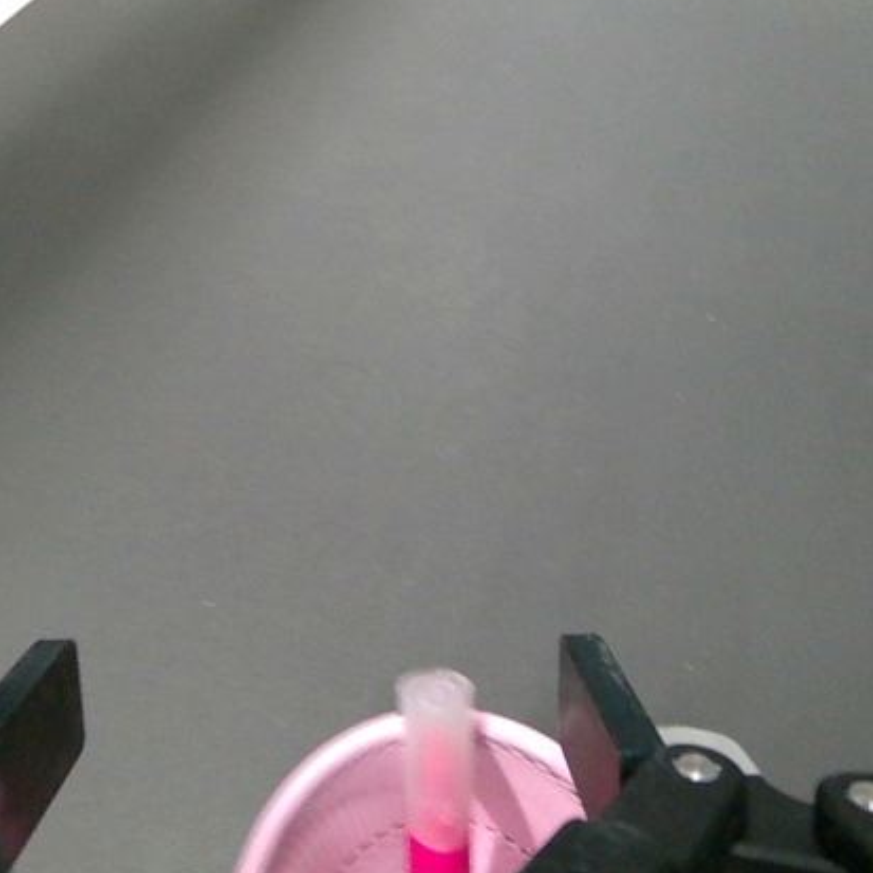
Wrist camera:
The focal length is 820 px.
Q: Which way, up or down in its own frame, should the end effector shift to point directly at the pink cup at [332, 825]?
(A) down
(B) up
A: (A)
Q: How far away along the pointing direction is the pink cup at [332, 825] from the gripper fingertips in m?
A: 0.017 m
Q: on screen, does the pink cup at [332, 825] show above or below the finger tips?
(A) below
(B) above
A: (A)
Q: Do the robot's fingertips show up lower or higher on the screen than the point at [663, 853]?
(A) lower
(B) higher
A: (B)
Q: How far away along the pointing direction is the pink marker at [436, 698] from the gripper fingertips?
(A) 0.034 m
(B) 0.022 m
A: (B)
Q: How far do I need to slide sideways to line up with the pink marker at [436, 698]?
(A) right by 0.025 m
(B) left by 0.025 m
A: (A)
